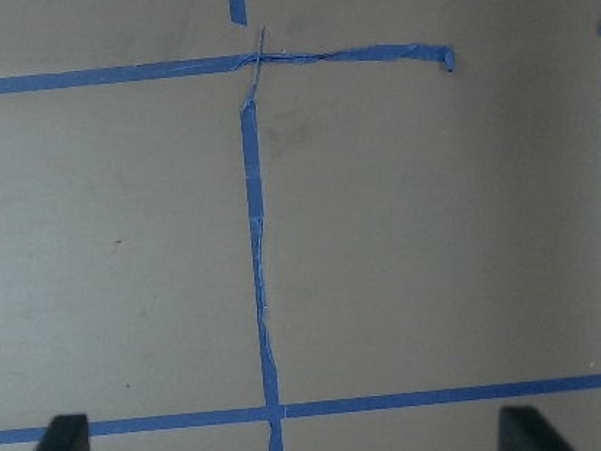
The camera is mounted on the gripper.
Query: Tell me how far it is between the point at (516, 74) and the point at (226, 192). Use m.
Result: 0.20 metres
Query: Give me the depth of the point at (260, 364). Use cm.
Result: 47 centimetres
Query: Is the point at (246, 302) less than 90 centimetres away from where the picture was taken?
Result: yes
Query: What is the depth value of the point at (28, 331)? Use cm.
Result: 44 centimetres
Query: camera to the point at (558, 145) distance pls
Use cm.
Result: 46 centimetres
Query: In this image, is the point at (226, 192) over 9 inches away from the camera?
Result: yes
